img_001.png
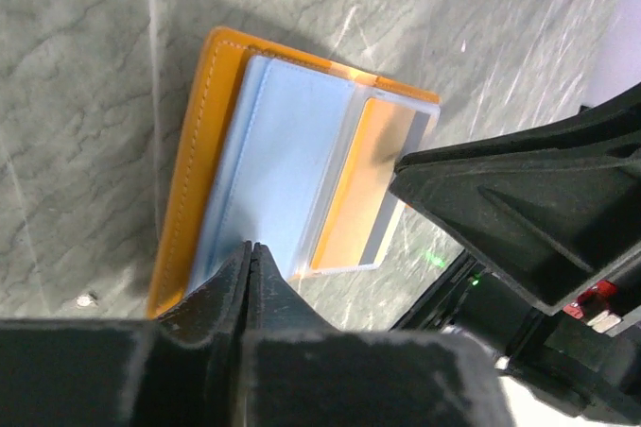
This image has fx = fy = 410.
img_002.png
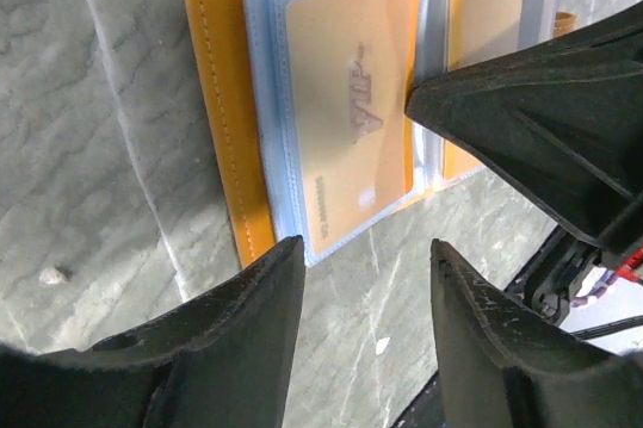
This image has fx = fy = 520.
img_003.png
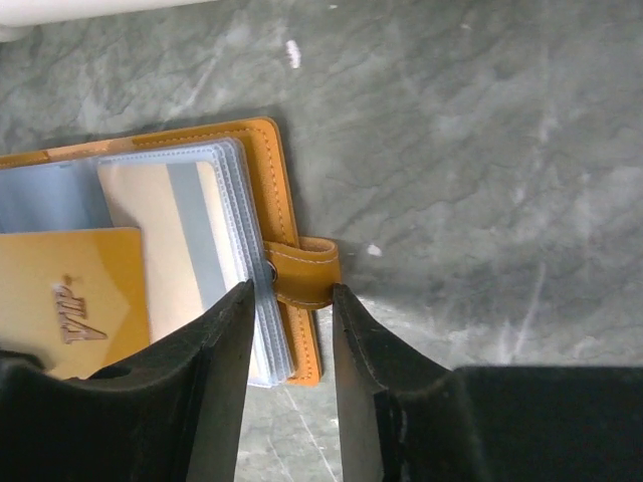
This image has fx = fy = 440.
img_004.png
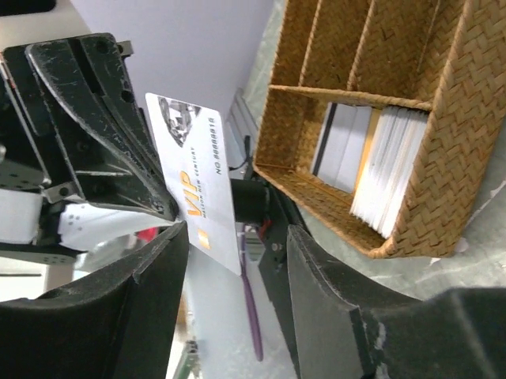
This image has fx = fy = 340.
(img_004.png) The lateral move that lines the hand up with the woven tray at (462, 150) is 13.3 cm to the right.
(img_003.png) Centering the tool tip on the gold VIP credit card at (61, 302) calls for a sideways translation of 8.8 cm to the left.
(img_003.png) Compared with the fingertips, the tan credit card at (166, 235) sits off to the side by 4.6 cm to the left.
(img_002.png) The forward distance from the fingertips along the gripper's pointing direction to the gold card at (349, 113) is 4.2 cm.
